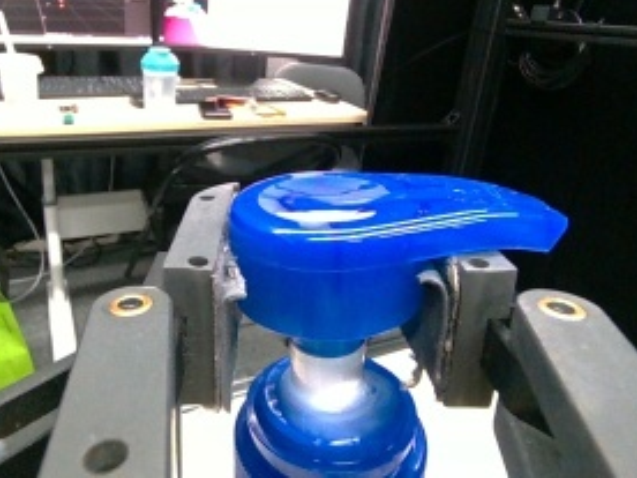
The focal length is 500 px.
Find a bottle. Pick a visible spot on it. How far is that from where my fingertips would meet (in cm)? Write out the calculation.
Where the fingertips would meet: at (314, 234), depth ≈ 11.4 cm
Bottle: at (158, 63), depth ≈ 117.0 cm
Ahead = object depth − fingertip depth = 117.0 − 11.4 = 105.6 cm
Right of the fingertips ≈ -27.7 cm
Down from the fingertips ≈ -33.0 cm
Total distance = √(ahead² + right² + down²) = √(105.6² + (-27.7)² + (-33.0)²) = 114.1 cm
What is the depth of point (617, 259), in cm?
110.6
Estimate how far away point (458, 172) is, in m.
1.37
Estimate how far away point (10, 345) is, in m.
1.25
